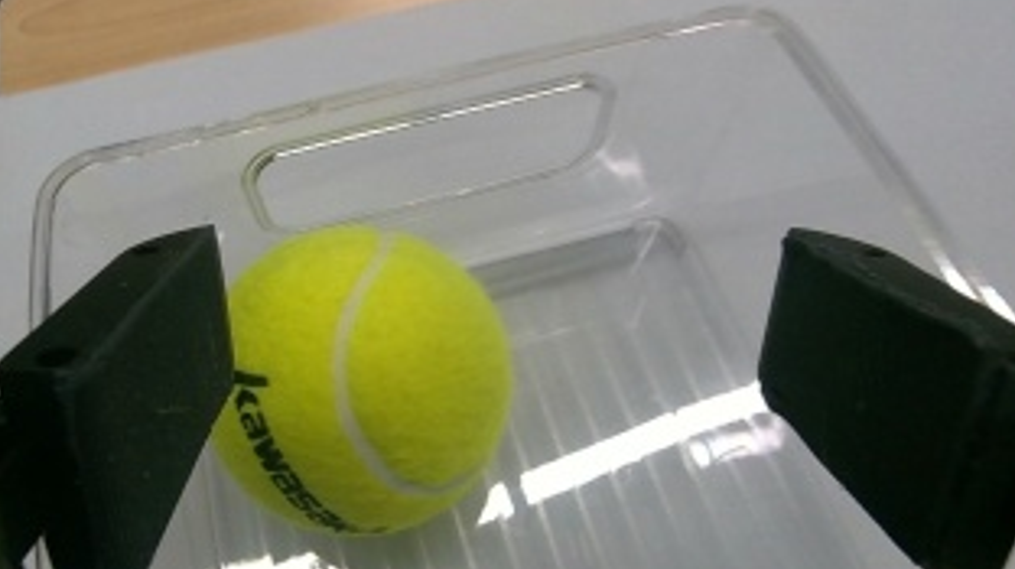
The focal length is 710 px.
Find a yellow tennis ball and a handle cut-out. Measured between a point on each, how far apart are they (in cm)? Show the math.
Yellow tennis ball: at (362, 382), depth ≈ 13.3 cm
Handle cut-out: at (431, 151), depth ≈ 23.3 cm
Gap in the image plane ≈ 7.0 cm
Depth gap = 23.3 − 13.3 = 10.0 cm
Straight-line distance = √(gap in the image plane² + depth gap²) = √(7.0² + 10.0²) = 12.2 cm
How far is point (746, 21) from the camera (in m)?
0.152
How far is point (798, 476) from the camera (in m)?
0.182
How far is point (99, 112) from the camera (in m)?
0.247
